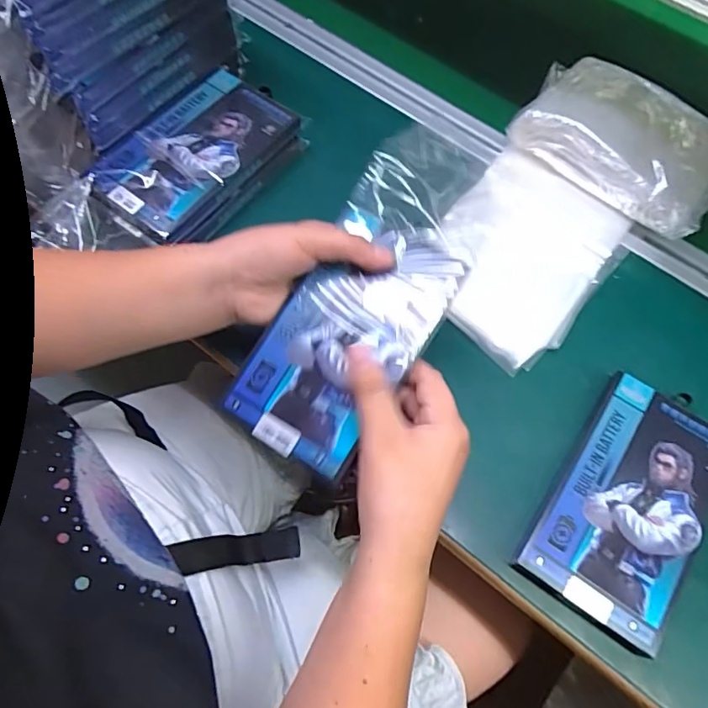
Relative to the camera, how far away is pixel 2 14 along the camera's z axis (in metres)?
0.326

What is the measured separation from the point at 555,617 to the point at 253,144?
426 millimetres

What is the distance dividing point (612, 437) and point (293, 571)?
286 mm

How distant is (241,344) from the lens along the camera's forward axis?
16.24 inches

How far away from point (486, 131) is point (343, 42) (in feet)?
0.614

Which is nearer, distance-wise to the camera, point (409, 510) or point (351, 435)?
point (409, 510)

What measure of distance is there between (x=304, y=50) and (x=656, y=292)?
1.375 ft

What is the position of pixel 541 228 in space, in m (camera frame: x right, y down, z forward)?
(0.168, -0.113, 0.468)

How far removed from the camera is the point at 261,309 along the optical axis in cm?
34.4

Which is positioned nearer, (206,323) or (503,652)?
(206,323)

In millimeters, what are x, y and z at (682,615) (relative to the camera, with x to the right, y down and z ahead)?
(211, 168, 335)

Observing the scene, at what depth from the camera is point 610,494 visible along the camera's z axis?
1.161ft

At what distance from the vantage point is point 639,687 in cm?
32.6

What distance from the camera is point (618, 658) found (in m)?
0.332

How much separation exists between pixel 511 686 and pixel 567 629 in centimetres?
43.9

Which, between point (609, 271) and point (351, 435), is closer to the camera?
point (351, 435)

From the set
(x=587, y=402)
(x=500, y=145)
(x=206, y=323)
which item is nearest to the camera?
(x=206, y=323)

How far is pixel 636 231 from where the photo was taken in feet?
1.509

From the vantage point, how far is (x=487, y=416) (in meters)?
0.403

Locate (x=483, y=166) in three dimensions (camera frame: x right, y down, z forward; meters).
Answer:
(0.120, -0.174, 0.484)

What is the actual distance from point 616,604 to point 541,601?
4.5cm

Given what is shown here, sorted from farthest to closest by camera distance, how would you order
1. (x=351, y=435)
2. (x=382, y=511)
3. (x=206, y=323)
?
1. (x=206, y=323)
2. (x=351, y=435)
3. (x=382, y=511)

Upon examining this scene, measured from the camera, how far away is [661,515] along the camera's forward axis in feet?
1.148
